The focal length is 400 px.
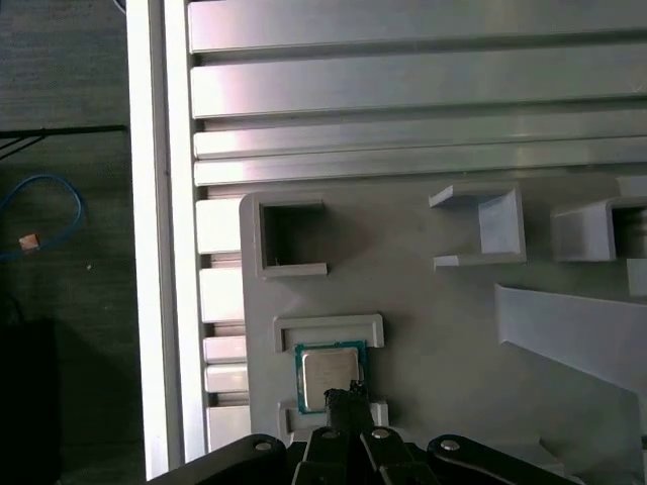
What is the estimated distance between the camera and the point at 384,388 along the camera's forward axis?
222mm

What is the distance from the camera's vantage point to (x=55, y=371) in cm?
105.7

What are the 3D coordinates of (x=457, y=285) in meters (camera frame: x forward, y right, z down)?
(0.225, 0.075, 0.021)

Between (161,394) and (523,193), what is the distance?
238mm

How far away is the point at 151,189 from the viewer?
0.23 m

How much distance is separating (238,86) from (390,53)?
93 mm

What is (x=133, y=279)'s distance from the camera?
107.8 centimetres

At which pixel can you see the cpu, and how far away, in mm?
(328, 370), 209 mm

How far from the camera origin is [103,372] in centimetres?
106.3

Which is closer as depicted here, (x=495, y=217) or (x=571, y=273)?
(x=495, y=217)

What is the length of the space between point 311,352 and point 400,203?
96mm

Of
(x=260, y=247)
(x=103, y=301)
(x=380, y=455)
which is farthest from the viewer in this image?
(x=103, y=301)

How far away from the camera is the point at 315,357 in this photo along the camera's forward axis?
20.9cm

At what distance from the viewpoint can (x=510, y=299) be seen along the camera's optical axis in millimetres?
212

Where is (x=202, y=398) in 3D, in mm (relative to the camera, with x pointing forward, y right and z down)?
(229, -70, 87)

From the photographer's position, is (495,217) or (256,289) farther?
(256,289)

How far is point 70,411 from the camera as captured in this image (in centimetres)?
105.6

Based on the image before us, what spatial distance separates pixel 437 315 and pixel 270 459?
146 millimetres
